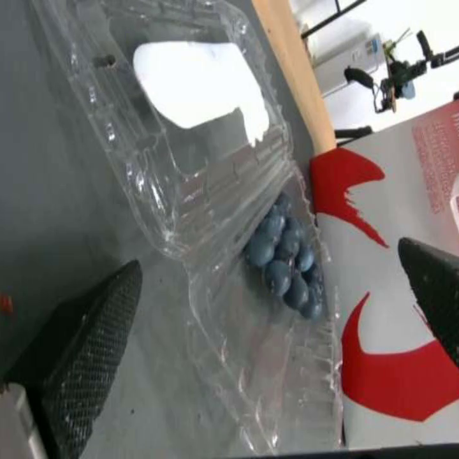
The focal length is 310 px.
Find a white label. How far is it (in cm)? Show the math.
Position in the image: (194, 83)
Opposite edges: (199, 125), (202, 43)
Apparent span = sqrt((202 - 199)^2 + (125 - 43)^2) = 82 px
Physical span ≈ 5.9 cm
Depth = focal length * physical span / apparent span = 310 * 5.9 / 82 = 22.3 cm
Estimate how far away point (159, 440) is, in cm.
13.2
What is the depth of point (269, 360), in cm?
23.3
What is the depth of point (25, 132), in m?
0.107
